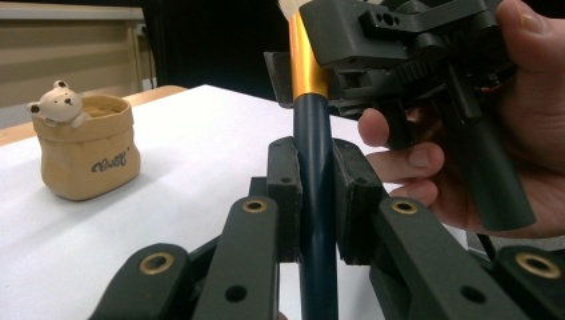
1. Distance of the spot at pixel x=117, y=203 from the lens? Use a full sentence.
The spot at pixel x=117, y=203 appears at a camera distance of 27.1 centimetres.
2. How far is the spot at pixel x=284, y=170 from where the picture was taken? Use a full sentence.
From where the picture was taken, the spot at pixel x=284, y=170 is about 8.4 centimetres away.
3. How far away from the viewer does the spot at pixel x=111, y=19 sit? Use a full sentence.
The spot at pixel x=111, y=19 sits 146.6 centimetres from the camera.
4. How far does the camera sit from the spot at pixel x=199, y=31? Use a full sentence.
In camera coordinates, the spot at pixel x=199, y=31 has a depth of 124.9 centimetres.
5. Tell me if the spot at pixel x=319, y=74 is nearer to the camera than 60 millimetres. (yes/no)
no
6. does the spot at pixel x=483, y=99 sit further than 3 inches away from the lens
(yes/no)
yes
